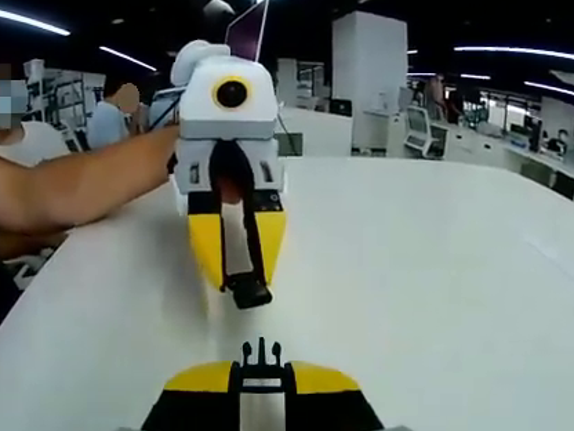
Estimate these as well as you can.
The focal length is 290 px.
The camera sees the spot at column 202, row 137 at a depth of 0.21m.
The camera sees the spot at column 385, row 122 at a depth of 4.30m.
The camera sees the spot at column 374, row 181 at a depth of 0.49m.
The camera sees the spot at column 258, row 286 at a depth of 0.15m.
